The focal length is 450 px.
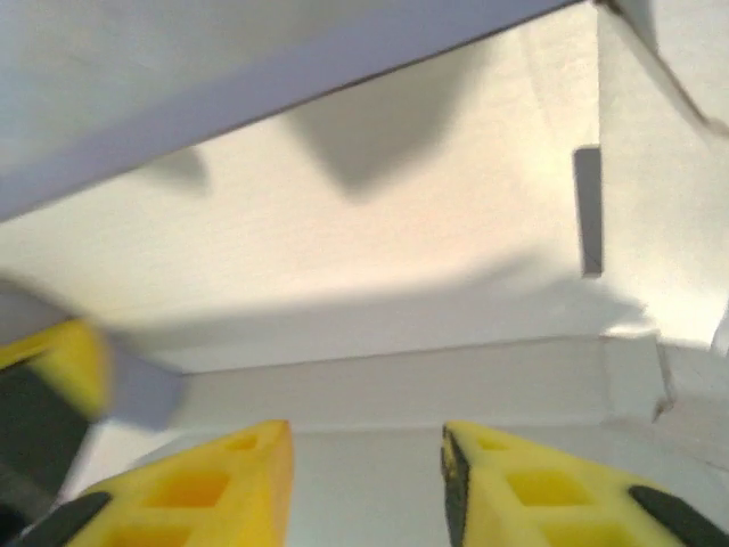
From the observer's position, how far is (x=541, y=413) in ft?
0.554

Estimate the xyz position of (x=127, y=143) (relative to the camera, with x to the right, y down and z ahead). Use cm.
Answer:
(-16.7, -9.5, 31.9)

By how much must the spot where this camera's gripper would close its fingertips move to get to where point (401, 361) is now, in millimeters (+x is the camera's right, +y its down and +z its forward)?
(17, 4, 107)

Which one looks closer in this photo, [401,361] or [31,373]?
[31,373]

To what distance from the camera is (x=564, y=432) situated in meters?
0.164

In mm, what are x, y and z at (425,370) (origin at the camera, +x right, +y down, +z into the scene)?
(29, 42, 197)

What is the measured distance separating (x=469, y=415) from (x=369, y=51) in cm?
16.1

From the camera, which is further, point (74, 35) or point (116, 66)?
point (74, 35)

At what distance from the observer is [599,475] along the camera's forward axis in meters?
0.067

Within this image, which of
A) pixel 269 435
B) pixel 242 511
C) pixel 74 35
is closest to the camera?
pixel 242 511

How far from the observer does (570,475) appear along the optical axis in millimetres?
69

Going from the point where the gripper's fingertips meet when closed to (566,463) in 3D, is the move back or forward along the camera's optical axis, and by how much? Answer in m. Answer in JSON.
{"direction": "back", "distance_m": 0.022}

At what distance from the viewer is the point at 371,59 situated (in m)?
0.192

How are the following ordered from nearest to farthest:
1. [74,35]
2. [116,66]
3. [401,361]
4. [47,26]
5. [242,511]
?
[242,511], [401,361], [116,66], [74,35], [47,26]

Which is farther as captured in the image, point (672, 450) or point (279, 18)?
point (279, 18)

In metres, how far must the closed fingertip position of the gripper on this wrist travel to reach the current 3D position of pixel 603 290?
0.102

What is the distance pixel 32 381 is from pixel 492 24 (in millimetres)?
200

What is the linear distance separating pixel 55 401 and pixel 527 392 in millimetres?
170

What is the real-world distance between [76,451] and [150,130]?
21.7cm

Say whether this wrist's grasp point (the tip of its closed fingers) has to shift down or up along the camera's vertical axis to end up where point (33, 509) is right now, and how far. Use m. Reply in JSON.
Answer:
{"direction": "down", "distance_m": 0.041}

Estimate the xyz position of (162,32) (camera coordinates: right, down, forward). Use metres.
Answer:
(-0.122, -0.150, 0.274)

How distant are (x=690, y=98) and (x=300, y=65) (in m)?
0.160

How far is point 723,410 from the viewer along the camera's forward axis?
0.456ft

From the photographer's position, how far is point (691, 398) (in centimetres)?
14.2

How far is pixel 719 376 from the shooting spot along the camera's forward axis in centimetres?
13.8

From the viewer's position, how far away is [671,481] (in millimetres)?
150
